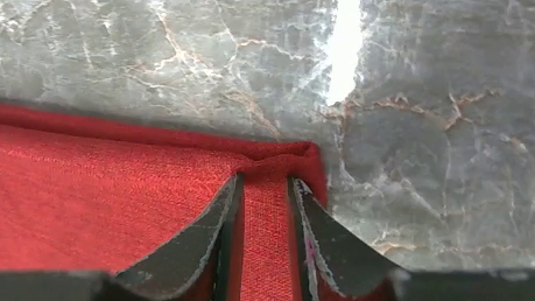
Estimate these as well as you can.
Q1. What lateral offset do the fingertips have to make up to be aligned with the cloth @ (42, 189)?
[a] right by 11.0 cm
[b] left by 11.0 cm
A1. b

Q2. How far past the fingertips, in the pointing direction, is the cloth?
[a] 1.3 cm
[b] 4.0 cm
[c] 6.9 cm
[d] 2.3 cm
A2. b

